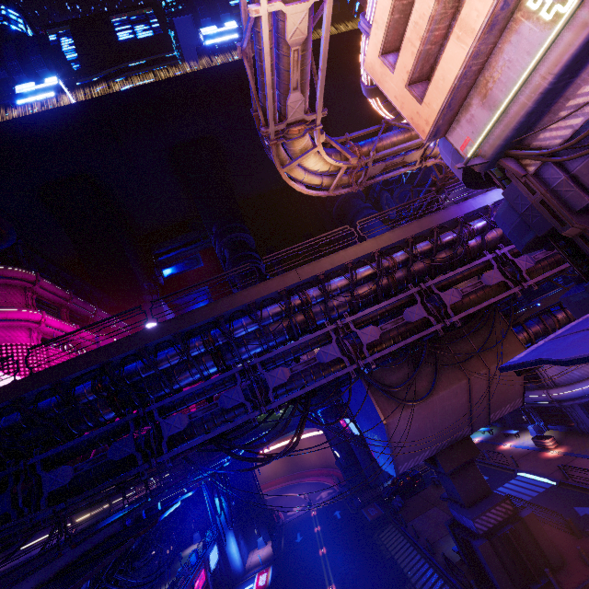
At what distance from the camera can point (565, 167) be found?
21.5 feet

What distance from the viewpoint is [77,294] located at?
4956 cm

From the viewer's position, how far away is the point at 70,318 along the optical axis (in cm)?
3581

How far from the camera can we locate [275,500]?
59.5m

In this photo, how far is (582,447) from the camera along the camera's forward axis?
26.5 metres

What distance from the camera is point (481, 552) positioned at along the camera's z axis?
16.6m

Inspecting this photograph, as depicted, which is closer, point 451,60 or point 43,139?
point 451,60

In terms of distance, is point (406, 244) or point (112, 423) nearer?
point (112, 423)

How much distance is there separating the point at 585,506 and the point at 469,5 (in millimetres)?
29597

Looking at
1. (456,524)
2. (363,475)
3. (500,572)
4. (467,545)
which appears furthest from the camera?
(363,475)

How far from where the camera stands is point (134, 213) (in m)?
68.8

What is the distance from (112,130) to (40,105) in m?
21.4

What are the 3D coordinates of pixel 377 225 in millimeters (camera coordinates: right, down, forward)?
(15219, -12696, 53812)

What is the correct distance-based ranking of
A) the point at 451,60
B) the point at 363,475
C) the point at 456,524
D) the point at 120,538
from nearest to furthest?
the point at 451,60
the point at 120,538
the point at 456,524
the point at 363,475

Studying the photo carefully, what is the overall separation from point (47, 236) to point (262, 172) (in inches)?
1982

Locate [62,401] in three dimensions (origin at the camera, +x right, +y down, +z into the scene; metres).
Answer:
(-9.92, 4.58, 12.58)

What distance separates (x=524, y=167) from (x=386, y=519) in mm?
36187

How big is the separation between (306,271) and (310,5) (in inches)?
359

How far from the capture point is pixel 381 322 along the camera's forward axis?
195ft

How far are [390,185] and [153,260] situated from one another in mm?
57515

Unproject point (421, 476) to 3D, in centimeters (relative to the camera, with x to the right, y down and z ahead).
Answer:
(1515, 2160, 3500)

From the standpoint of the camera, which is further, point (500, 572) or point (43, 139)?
point (43, 139)

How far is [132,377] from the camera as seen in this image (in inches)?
516
